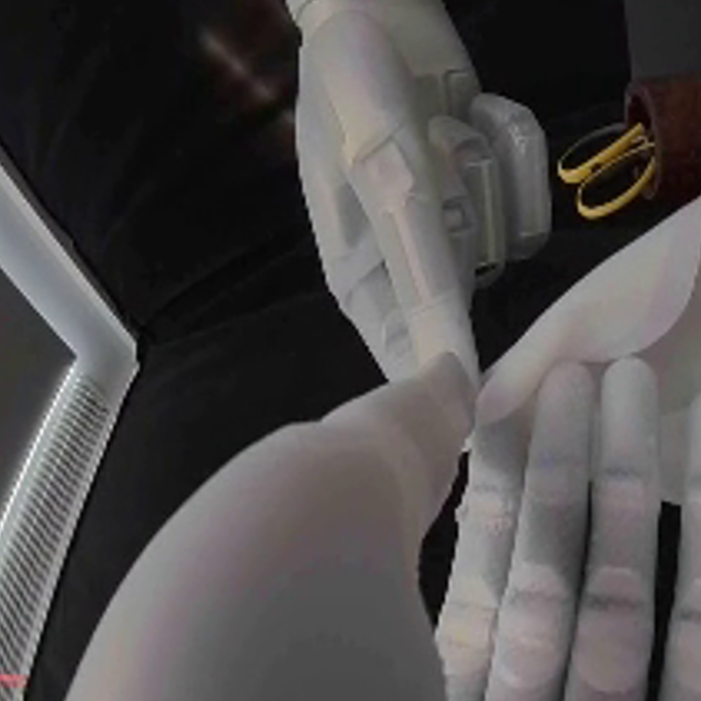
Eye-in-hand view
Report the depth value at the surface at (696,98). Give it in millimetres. 281
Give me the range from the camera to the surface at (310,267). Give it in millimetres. 1117
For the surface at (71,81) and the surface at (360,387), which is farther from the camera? surface at (71,81)
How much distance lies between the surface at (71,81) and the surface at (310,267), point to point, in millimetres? 778
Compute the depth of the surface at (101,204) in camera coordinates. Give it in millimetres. 1272
